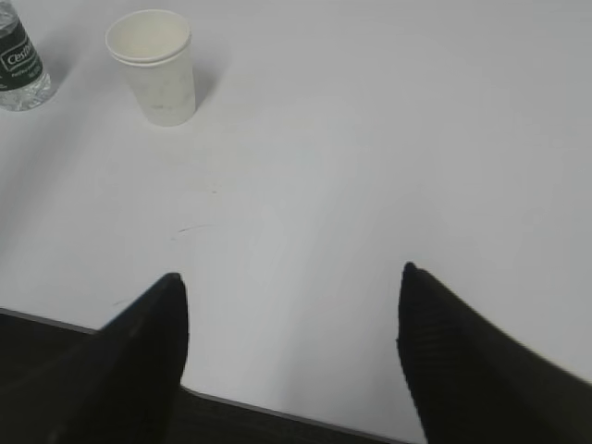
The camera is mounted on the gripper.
Operator: Can you tell me which is farther away, the bottle at pixel (x=18, y=69) or the surface at (x=235, y=393)?
Robot: the bottle at pixel (x=18, y=69)
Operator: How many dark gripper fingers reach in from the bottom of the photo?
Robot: Two fingers
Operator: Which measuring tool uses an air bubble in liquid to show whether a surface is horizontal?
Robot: A spirit level
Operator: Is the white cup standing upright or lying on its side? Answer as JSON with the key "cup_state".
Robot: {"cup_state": "upright"}
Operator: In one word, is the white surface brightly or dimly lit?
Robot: Brightly
Operator: Quick one: how much further out is the surface at (x=339, y=33) than the surface at (x=15, y=25)?
Robot: 0.144 m
Operator: Compare the surface at (x=388, y=148) with the cup at pixel (x=155, y=67): which one is closer to the camera?
Robot: the cup at pixel (x=155, y=67)
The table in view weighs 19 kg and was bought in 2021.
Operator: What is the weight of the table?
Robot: The table weighs 19 kg.
